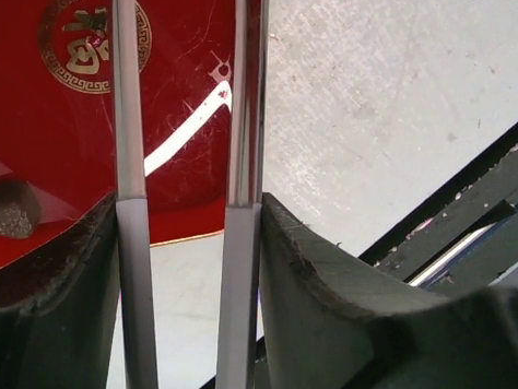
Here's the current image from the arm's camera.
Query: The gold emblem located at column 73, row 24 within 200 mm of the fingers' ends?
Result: Yes
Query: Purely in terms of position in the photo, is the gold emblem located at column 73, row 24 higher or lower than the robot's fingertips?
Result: Higher
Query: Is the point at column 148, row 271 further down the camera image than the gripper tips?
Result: Yes
